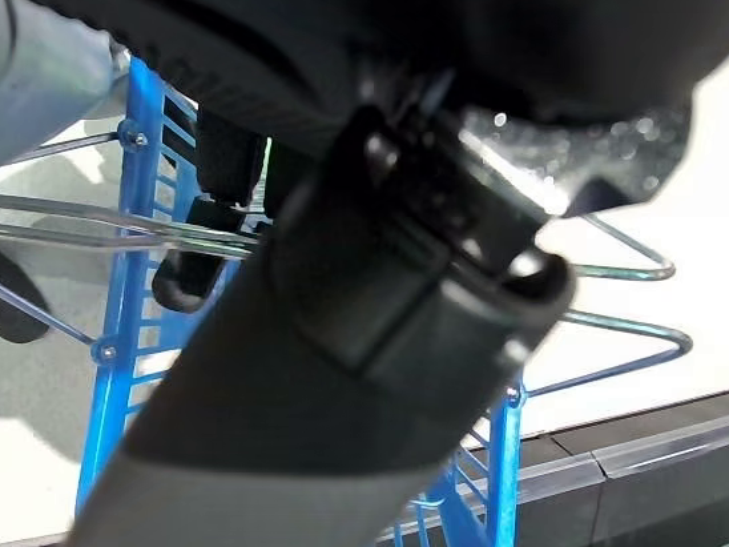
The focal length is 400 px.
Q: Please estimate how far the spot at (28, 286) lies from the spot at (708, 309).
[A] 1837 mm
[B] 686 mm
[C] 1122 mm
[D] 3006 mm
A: [C] 1122 mm
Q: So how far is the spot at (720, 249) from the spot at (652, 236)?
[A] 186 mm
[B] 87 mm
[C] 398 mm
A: [A] 186 mm
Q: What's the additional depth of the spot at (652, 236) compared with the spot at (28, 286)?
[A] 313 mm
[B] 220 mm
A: [B] 220 mm
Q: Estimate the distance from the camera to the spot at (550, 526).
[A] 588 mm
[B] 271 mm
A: [A] 588 mm
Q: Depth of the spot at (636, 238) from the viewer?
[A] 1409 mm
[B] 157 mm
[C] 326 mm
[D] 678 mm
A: [D] 678 mm
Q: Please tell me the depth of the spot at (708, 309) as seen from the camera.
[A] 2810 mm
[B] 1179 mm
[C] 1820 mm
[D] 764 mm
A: [D] 764 mm
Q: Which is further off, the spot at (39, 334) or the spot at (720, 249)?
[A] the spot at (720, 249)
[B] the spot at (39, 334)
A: [A] the spot at (720, 249)
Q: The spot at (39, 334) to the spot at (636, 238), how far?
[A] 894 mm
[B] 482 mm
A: [A] 894 mm
